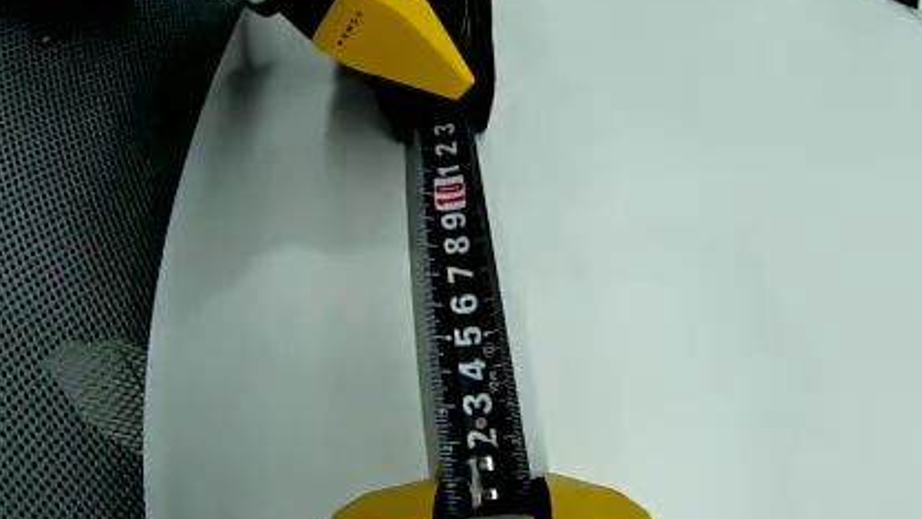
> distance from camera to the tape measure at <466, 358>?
12.1 cm
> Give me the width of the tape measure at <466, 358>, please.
2.4 cm
